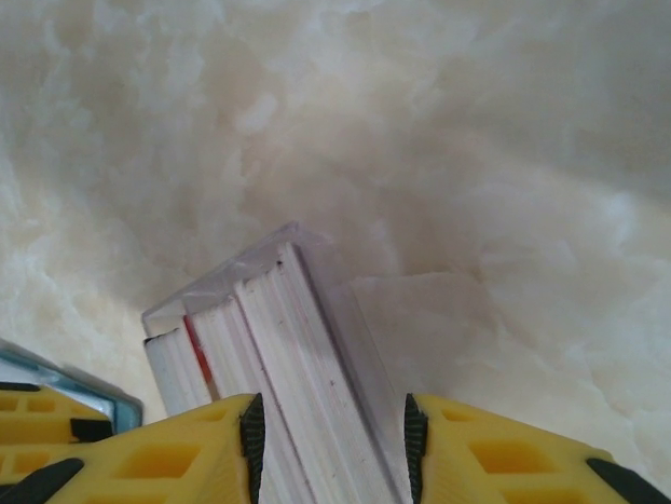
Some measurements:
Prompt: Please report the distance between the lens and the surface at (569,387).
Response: 156 millimeters, roughly.

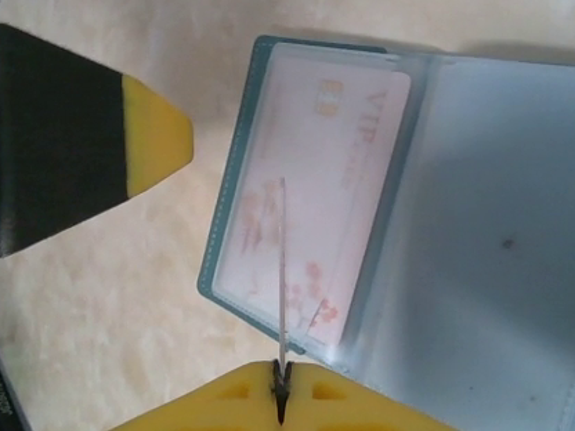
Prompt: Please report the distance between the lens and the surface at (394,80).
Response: 163 millimeters, roughly.

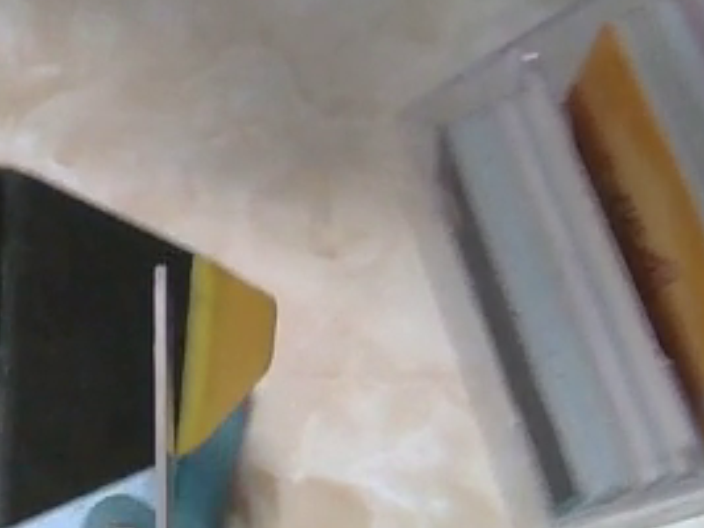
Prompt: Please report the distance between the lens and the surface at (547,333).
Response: 219 millimeters, roughly.

